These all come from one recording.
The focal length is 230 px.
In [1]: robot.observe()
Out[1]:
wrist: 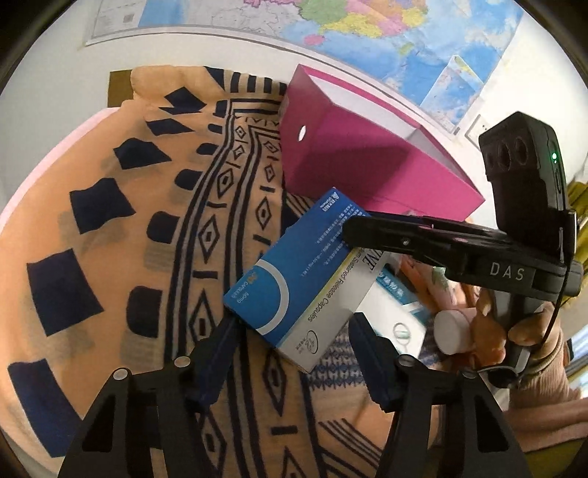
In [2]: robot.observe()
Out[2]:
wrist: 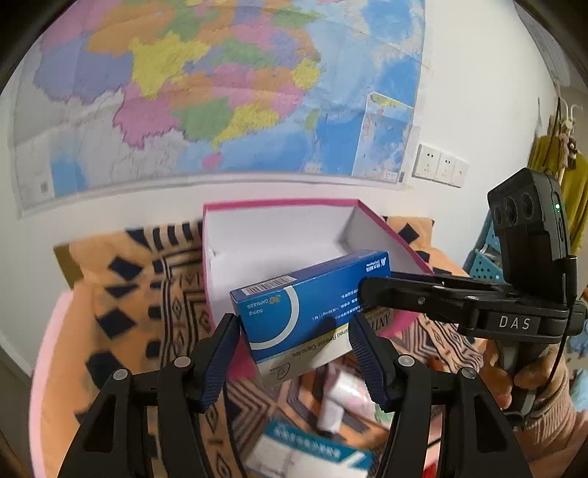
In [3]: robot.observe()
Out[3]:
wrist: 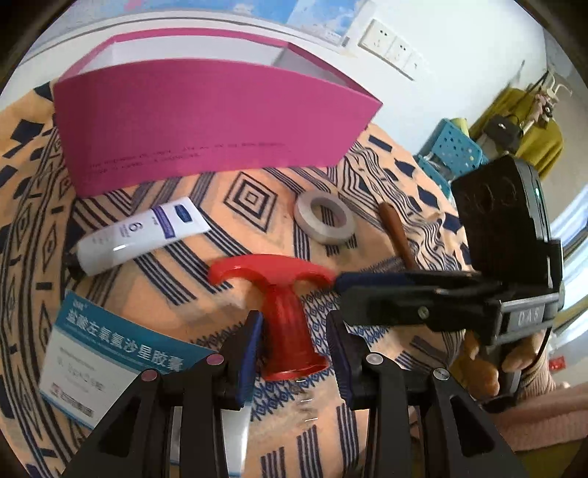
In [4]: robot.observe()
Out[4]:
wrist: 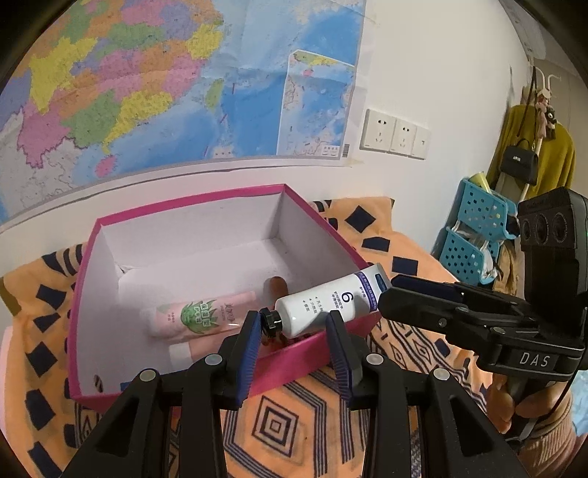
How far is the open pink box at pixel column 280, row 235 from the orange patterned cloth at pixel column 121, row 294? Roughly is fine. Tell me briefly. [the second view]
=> roughly 0.31 m
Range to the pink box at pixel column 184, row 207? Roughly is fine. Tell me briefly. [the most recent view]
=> About 0.28 m from the camera.
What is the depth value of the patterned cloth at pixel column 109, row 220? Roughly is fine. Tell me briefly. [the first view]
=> The depth is 0.13 m.
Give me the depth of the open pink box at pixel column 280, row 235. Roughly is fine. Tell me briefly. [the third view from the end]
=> The depth is 0.42 m.
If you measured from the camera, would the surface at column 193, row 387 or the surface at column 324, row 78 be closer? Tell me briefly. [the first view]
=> The surface at column 193, row 387 is nearer the lens.
